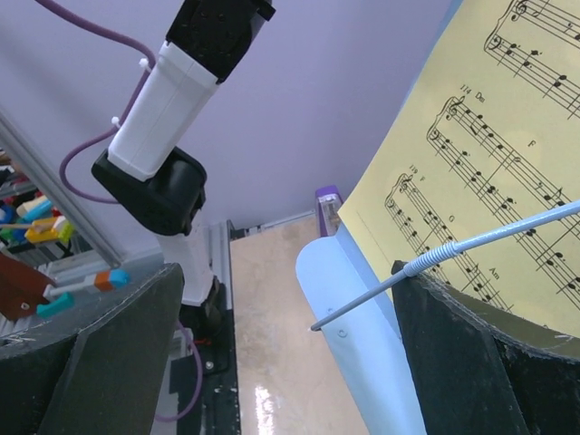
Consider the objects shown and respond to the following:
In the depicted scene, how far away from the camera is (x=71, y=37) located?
0.662 m

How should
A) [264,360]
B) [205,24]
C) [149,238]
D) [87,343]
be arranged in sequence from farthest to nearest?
[149,238] > [264,360] > [205,24] > [87,343]

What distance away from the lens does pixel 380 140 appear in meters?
0.895

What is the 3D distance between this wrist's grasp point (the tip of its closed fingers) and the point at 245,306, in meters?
0.677

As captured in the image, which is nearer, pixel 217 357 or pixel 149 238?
pixel 217 357

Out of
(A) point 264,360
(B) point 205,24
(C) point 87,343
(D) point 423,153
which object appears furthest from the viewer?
(A) point 264,360

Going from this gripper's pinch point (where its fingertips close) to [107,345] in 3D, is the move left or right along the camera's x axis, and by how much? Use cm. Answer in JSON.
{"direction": "left", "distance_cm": 3.9}

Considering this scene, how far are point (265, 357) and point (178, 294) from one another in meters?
0.615

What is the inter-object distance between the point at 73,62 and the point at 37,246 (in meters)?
0.772

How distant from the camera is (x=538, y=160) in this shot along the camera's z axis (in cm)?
15.3

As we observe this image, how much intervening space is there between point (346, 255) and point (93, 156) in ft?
2.465

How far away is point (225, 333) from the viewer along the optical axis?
2.521 feet

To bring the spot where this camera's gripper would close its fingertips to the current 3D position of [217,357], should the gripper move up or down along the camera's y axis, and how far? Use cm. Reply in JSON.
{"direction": "down", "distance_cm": 23.5}

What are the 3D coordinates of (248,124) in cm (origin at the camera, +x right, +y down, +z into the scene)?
(-8.6, -19.3, 82.3)

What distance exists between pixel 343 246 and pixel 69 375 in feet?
0.578

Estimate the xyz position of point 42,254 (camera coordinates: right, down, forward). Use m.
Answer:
(-0.804, 0.119, 1.259)

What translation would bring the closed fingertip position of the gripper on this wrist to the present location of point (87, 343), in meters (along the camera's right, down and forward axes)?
(-0.038, -0.003, -0.069)

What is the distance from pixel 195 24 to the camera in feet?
1.024

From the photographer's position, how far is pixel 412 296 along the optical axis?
0.123 meters

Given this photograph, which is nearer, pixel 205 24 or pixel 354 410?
pixel 205 24

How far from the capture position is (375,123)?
0.862 metres

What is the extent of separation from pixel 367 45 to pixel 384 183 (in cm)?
63.5

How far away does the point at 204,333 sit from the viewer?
0.743m

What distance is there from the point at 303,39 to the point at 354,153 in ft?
0.938

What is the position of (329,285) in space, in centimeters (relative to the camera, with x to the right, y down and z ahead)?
(2.1, 3.7, 21.3)

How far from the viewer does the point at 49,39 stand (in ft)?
2.160

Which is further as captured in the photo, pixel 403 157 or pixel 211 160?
pixel 211 160
